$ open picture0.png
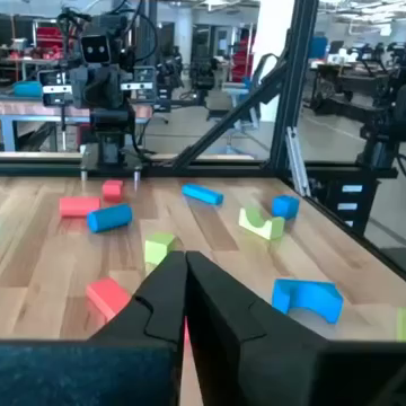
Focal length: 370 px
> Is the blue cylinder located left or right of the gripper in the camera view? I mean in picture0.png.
left
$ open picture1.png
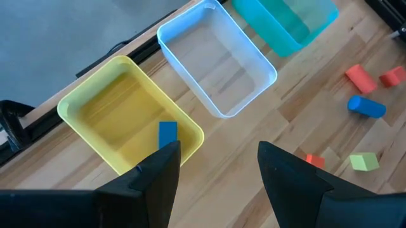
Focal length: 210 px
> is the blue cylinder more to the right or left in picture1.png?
right
